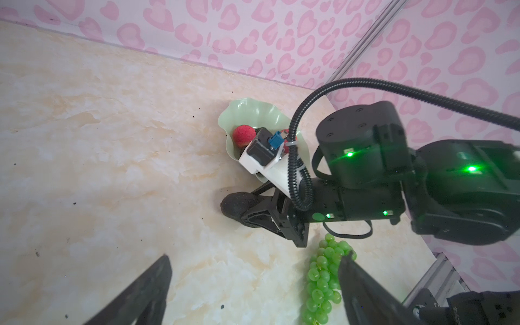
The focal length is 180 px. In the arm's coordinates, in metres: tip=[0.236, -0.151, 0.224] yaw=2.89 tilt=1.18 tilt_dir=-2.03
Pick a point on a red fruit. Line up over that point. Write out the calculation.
Red fruit: at (244, 133)
Going straight down, the gripper lands at: (182, 297)
Offset right in the picture: about 0.061 m
Offset up in the picture: about 0.272 m
Picture right, in the arm's axes = (cos(yaw), sin(yaw)) = (cos(2.89), sin(2.89)) = (-0.969, 0.249)
Picture up, in the arm's axes = (-sin(yaw), cos(yaw)) = (-0.249, -0.969)
Move = offset right * picture right + offset up * picture up = 0.061 * (-0.969, 0.249) + 0.272 * (-0.249, -0.969) = (-0.127, -0.248) m
Goal = tip + move = (0.236, -0.151) + (-0.127, -0.248) = (0.109, -0.399) m
Distance to move = sqrt((-0.127)^2 + (-0.248)^2) = 0.279 m
Lined up before the move (within 0.02 m)? 0.279 >= 0.02, so no
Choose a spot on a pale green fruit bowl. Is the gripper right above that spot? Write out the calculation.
Pale green fruit bowl: at (250, 112)
Going straight down, the gripper lands at: (182, 297)
Offset right in the picture: about 0.077 m
Offset up in the picture: about 0.356 m
Picture right, in the arm's axes = (cos(yaw), sin(yaw)) = (cos(2.89), sin(2.89)) = (-0.969, 0.249)
Picture up, in the arm's axes = (-sin(yaw), cos(yaw)) = (-0.249, -0.969)
Move = offset right * picture right + offset up * picture up = 0.077 * (-0.969, 0.249) + 0.356 * (-0.249, -0.969) = (-0.163, -0.326) m
Goal = tip + move = (0.236, -0.151) + (-0.163, -0.326) = (0.073, -0.477) m
Distance to move = sqrt((-0.163)^2 + (-0.326)^2) = 0.364 m
Lined up (within 0.02 m)? 0.364 >= 0.02, so no
